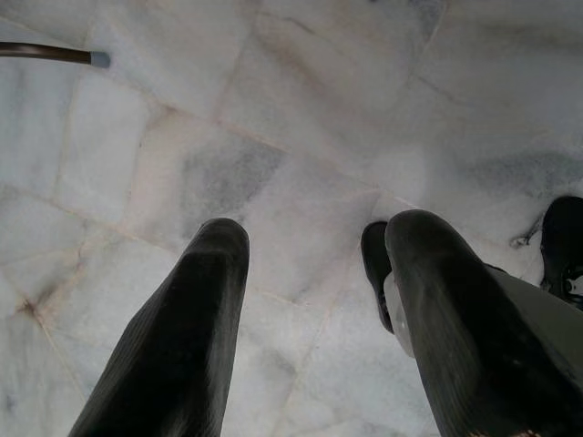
Operator: From this vantage point, how far off is the floor at 274,119?
Robot: 646 millimetres
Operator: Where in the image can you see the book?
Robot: No book in view
